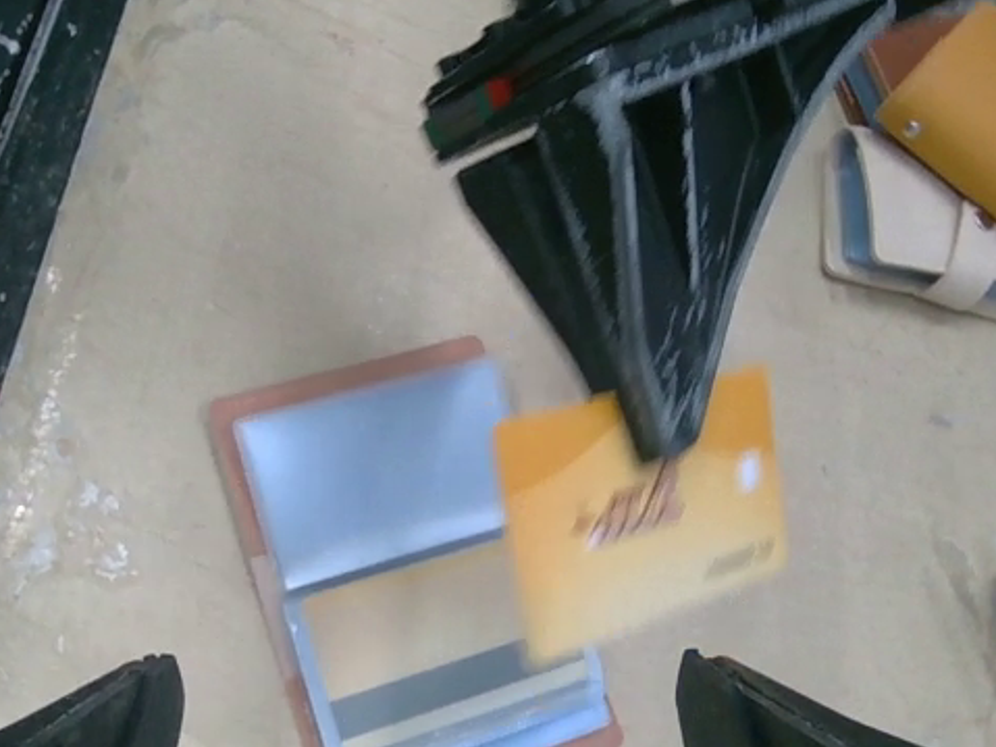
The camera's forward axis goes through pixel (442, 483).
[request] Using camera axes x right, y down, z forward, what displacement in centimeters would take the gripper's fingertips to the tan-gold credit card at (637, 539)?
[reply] [4.8, -2.3, 6.5]
